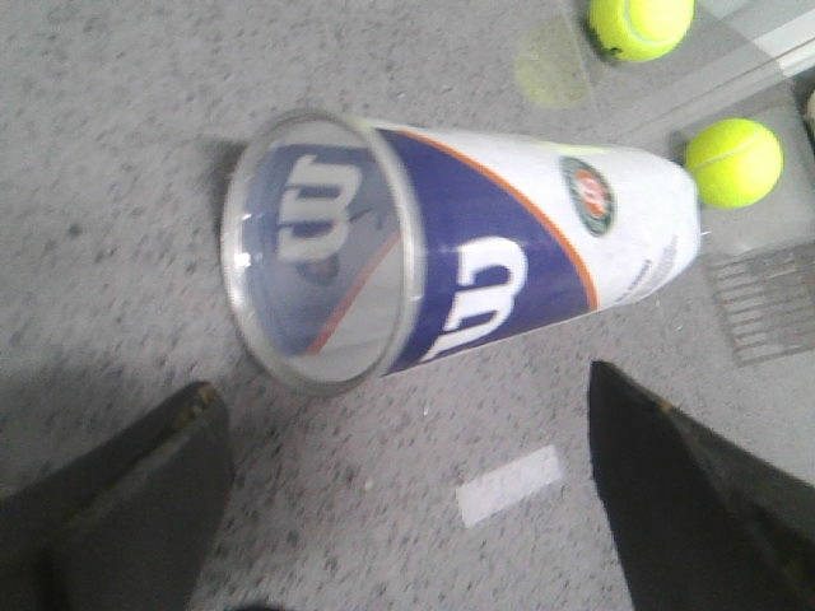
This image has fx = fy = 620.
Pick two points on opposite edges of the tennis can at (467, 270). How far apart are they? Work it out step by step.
Actual size ≈ 14.9 cm
Endpoints: (221, 241), (650, 292)
Size in pixels = √((650 − 221)² + (292 − 241)²) = 432 px
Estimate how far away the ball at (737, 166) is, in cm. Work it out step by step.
Actual size ≈ 6.3 cm
Endpoints: (717, 123), (754, 201)
Size in pixels = √((754 − 717)² + (201 − 123)²) = 86 px
Depth = focal length × actual size / size in pixels = 620 × 6.3 / 86 = 45.4 cm
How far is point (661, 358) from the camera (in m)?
0.36
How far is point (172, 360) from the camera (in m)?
0.17
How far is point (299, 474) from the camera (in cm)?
18.1
